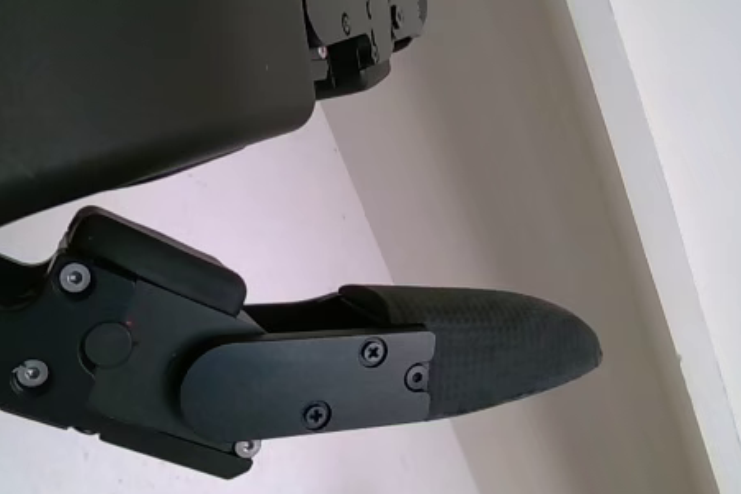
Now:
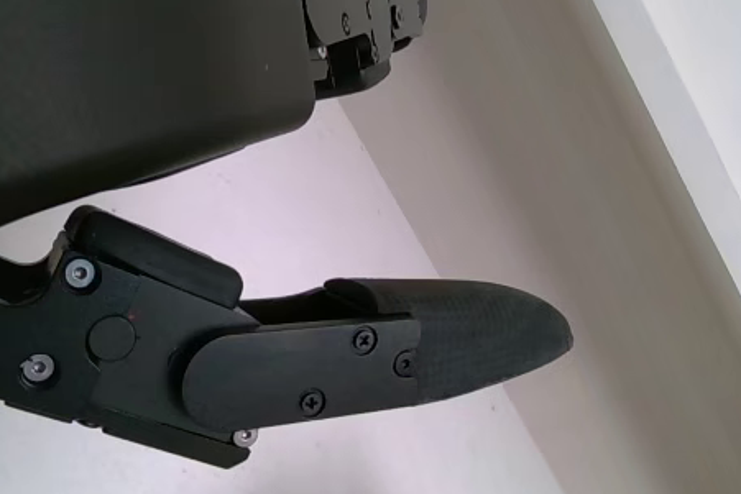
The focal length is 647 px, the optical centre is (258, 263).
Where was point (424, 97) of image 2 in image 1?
[405, 111]
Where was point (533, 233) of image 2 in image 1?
[490, 258]
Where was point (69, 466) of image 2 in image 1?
[7, 475]
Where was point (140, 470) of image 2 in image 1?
[76, 479]
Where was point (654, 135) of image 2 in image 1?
[618, 181]
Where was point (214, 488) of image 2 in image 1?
out of view
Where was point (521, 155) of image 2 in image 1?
[490, 180]
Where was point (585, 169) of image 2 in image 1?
[549, 204]
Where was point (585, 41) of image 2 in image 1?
[567, 80]
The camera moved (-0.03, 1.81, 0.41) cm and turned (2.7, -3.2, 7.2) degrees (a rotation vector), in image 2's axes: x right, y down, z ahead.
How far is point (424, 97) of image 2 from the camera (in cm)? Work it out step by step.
In image 1: (405, 111)
Lens distortion: small
Without the rotation = (405, 111) rotated by (-2.7, 3.2, -7.2) degrees = (423, 121)
Shift in y = 121 − 97 = 24 px
Pixels from centre = 121 − 263 = -142 px
Depth = (focal length × move down − pixels from centre × move ahead) ÷ shift = (647 × 1.81 − (-142) × 0.41) ÷ 24 = (1171.07 − (-58.22)) ÷ 24 = 1229.29 ÷ 24 = 51.2 cm
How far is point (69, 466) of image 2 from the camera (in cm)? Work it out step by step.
In image 1: (7, 475)
Lens distortion: small
Without the rotation = (7, 475) rotated by (-2.7, 3.2, -7.2) degrees = (74, 533)
Shift in y = 533 − 466 = 67 px
Pixels from centre = 533 − 263 = 270 px
Depth = (focal length × move down − pixels from centre × move ahead) ÷ shift = (647 × 1.81 − 270 × 0.41) ÷ 67 = (1171.07 − 110.7) ÷ 67 = 1060.37 ÷ 67 = 15.8 cm
